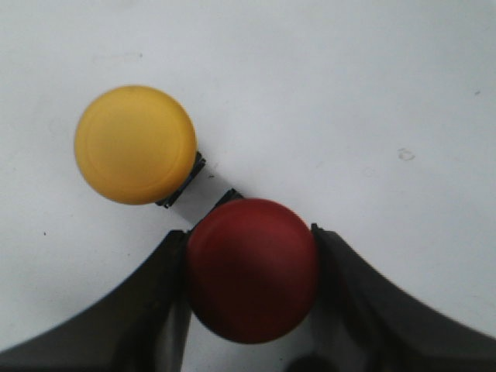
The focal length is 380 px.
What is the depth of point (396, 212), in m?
0.208
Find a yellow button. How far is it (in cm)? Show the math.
Location: (135, 144)
Edges: (99, 193), (175, 100)
Apparent size = √((175 - 99)² + (193 - 100)²) = 120 px
True size ≈ 3.8 cm
Distance from the camera = focal length × true size / apparent size = 380 × 3.8 / 120 = 12.0 cm
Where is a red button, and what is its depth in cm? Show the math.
Location: (252, 269)
Edges: (252, 198), (252, 343)
Apparent size = 343 - 198 = 145 px
True size ≈ 4.0 cm
Distance from the camera = focal length × true size / apparent size = 380 × 4.0 / 145 = 10.5 cm
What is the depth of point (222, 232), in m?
0.108
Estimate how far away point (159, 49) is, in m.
0.197
